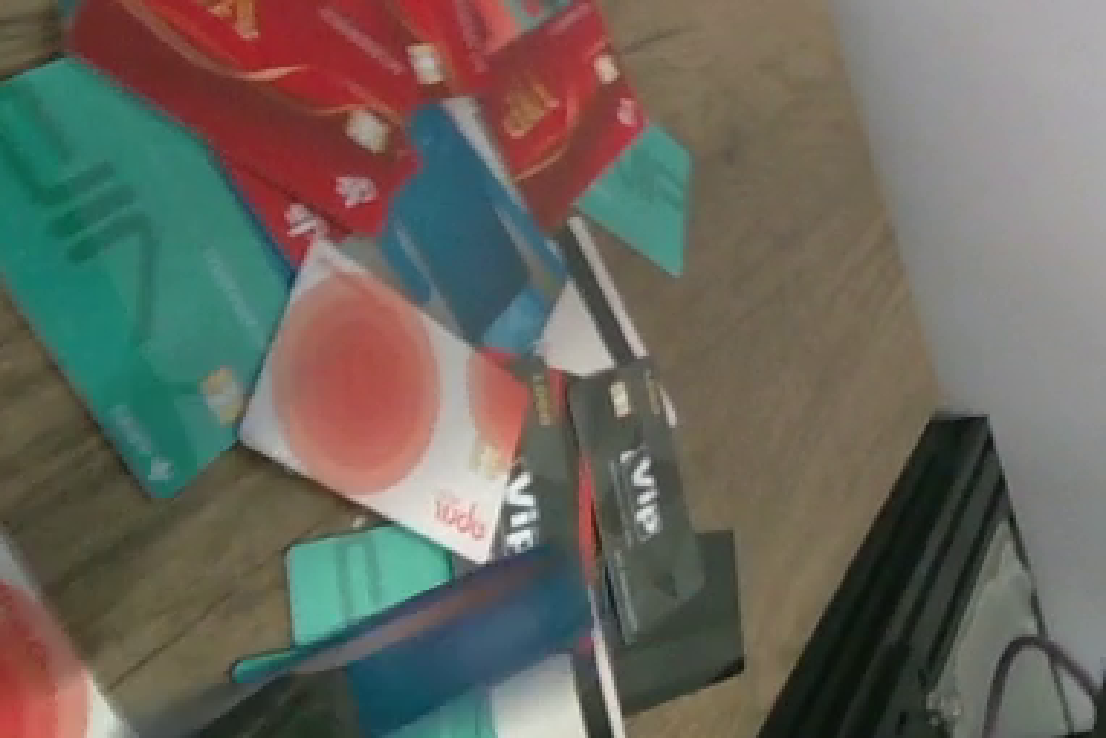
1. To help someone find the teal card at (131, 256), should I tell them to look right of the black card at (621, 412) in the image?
No.
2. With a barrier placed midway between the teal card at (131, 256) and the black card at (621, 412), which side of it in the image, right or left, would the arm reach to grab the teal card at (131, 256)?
Left.
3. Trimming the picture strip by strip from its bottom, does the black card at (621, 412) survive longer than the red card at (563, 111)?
No.
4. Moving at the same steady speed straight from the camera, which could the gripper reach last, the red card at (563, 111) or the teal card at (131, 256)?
The red card.
